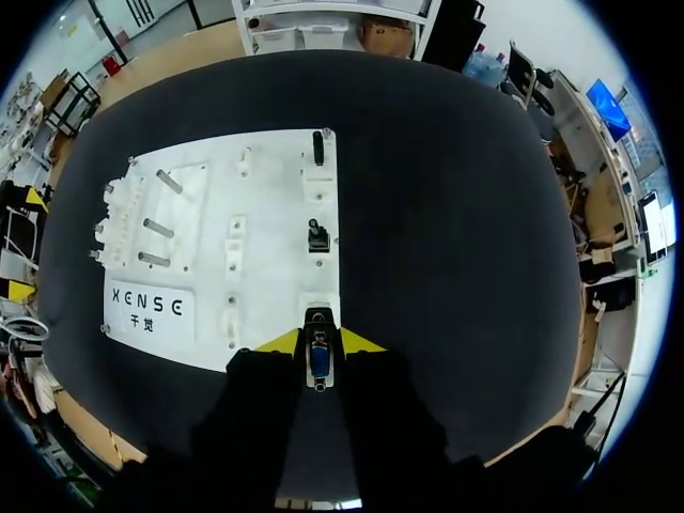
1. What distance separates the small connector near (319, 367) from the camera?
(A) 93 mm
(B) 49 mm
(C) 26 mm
(A) 93 mm
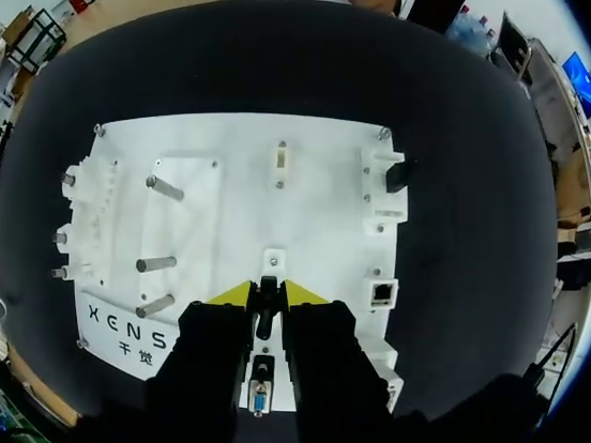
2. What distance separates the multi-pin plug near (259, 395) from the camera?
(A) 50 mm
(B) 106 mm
(B) 106 mm
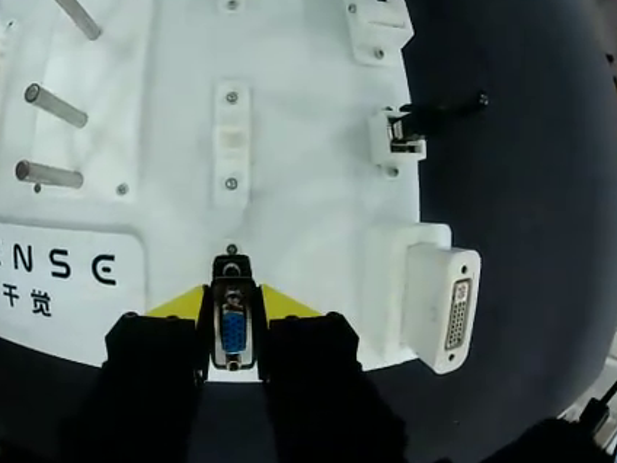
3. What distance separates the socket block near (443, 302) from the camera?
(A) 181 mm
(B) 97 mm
(B) 97 mm
